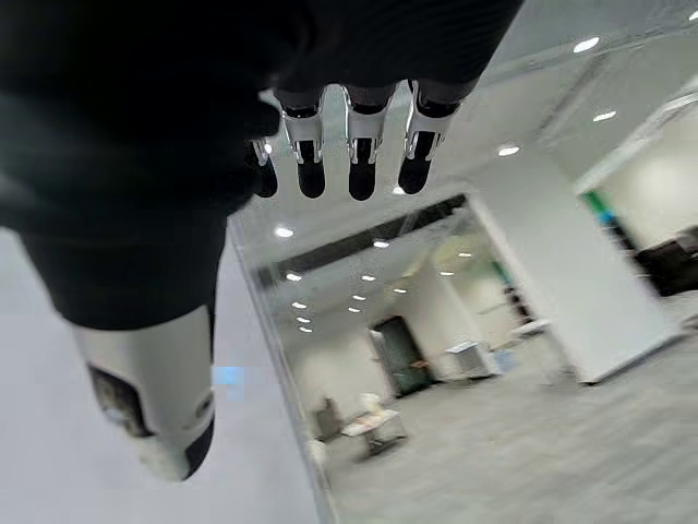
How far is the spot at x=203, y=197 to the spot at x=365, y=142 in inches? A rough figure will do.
~5 in
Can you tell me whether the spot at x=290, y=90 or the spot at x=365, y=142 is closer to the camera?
the spot at x=290, y=90
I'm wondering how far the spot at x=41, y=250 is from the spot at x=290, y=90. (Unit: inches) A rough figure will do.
~3 in
